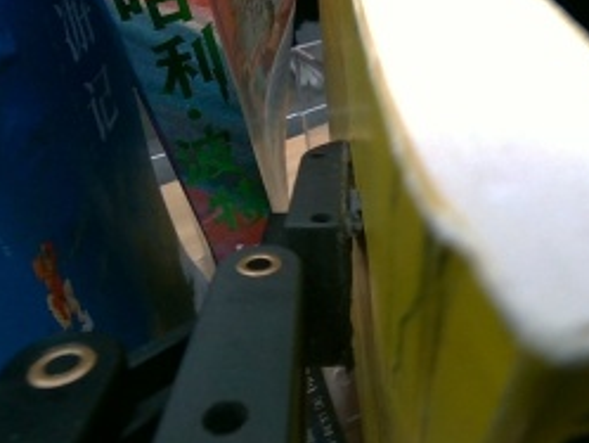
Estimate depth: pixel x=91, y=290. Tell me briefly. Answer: Approximately 0.169 m.
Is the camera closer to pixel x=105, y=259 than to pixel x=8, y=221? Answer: No
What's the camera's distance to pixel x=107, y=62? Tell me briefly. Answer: The camera is 0.201 m from pixel x=107, y=62.
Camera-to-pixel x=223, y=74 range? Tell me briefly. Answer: It's 0.095 m away.
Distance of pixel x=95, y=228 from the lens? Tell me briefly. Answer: Roughly 0.180 m from the viewpoint.
